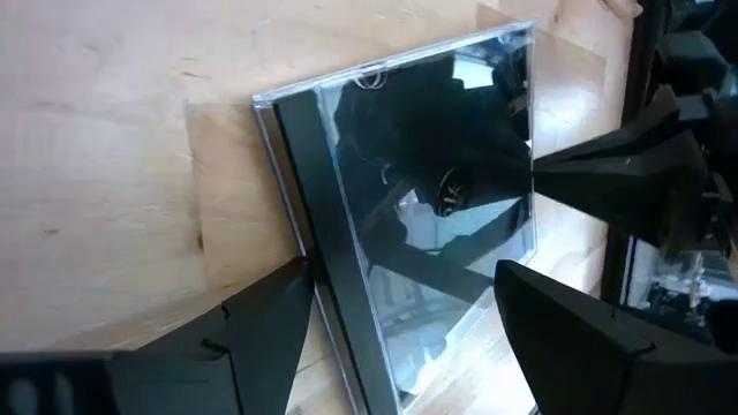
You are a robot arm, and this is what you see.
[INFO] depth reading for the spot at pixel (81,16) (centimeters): 6.5
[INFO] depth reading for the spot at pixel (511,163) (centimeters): 18.6
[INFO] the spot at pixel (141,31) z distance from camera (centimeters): 7.1
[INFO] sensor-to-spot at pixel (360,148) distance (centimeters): 11.4
